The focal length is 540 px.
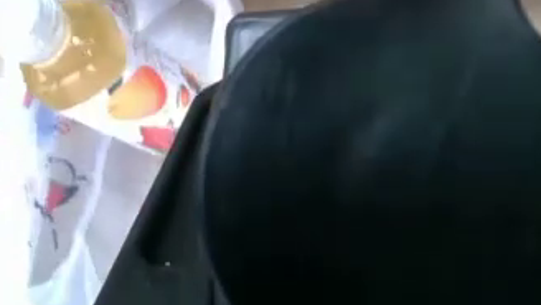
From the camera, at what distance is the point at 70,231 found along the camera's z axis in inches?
17.09

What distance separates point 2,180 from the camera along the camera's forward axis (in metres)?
0.345

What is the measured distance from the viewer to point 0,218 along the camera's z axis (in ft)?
1.109

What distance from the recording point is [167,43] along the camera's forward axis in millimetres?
464

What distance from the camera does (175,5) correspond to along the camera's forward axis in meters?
0.472

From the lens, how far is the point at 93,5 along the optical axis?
1.037ft

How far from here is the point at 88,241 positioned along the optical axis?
0.426m

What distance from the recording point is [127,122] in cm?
34.2

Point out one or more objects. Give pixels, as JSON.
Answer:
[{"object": "bag", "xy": [56, 211]}]
